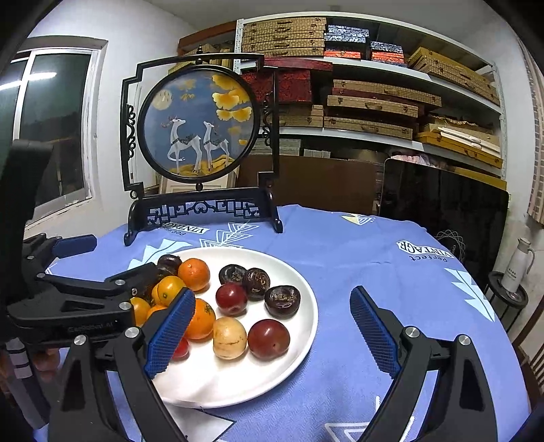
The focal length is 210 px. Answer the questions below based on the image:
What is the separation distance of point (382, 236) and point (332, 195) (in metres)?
0.720

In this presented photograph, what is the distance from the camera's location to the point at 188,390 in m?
0.136

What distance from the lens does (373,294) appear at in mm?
276

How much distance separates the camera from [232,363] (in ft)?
0.569

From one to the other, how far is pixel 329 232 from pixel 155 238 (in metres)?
0.421

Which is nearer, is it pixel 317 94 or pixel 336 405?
pixel 336 405

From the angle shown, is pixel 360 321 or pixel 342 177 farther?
pixel 342 177

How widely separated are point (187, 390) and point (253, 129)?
510 mm

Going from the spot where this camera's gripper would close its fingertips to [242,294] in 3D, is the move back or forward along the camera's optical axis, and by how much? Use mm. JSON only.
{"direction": "forward", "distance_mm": 99}

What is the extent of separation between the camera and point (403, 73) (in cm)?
78.6

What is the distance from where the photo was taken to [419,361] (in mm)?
50

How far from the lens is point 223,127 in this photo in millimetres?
447

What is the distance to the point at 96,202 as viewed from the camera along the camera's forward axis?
96.3cm

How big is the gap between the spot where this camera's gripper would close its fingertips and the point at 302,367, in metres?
0.115

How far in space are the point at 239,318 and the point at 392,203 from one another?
3.402ft

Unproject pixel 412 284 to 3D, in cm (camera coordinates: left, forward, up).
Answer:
(-23.1, 28.4, -8.7)

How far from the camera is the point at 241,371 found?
16.6 centimetres

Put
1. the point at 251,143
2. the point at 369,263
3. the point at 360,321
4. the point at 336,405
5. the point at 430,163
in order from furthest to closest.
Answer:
the point at 430,163 → the point at 251,143 → the point at 369,263 → the point at 336,405 → the point at 360,321

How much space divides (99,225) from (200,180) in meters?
1.089

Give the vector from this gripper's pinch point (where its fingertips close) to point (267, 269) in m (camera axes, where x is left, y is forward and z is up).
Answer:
(0.010, 0.178, -0.019)

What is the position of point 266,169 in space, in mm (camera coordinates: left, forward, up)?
(40, 1197, 367)

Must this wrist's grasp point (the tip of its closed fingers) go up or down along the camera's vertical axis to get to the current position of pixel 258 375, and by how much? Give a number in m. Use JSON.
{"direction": "down", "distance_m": 0.096}

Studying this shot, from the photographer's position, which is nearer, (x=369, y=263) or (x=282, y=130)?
(x=369, y=263)

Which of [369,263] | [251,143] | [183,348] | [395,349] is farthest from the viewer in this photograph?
[251,143]

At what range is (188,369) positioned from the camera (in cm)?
16.1

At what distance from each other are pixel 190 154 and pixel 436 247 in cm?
64.2

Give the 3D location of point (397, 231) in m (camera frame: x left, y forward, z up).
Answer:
(-0.334, 0.493, 0.001)
